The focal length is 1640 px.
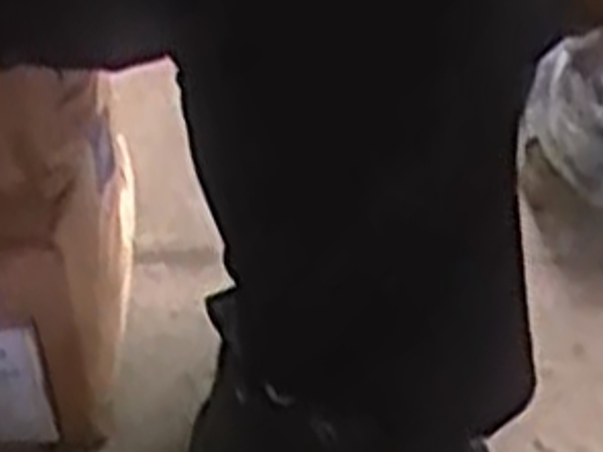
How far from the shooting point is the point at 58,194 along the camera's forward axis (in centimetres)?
90.4

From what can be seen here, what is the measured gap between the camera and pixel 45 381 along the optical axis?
35.01 inches

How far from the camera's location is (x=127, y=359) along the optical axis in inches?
38.63

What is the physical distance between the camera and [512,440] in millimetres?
906

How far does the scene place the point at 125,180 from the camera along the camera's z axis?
1088 millimetres

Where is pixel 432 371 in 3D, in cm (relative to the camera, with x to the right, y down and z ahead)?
(5.6, 6.2, 69.6)

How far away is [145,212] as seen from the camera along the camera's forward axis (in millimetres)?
1123

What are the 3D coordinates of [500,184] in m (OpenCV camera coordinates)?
(0.079, -0.016, 0.650)

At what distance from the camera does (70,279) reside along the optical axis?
917mm

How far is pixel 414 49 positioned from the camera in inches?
33.35

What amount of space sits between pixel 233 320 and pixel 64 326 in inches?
5.13

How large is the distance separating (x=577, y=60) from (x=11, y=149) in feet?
1.427

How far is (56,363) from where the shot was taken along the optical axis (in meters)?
0.897

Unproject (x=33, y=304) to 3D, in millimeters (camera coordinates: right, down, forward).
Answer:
(-147, 43, 902)
